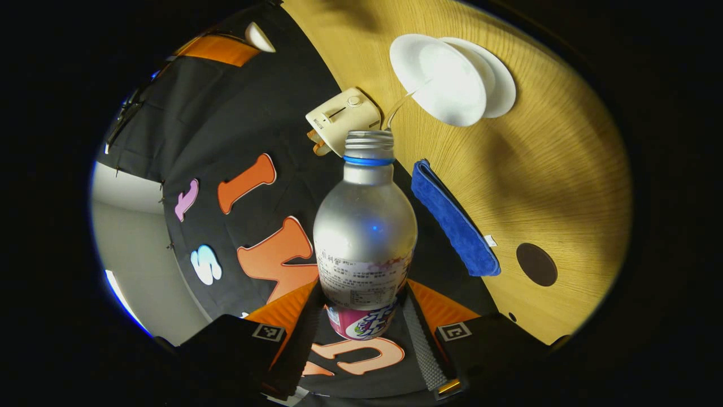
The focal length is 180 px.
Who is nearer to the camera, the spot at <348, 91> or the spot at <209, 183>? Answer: spot at <348, 91>
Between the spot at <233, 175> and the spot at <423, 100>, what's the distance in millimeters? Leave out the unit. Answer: 669
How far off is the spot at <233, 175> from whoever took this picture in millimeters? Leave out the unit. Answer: 537
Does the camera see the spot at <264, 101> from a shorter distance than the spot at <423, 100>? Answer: Nope
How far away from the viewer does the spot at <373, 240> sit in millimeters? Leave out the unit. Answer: 78
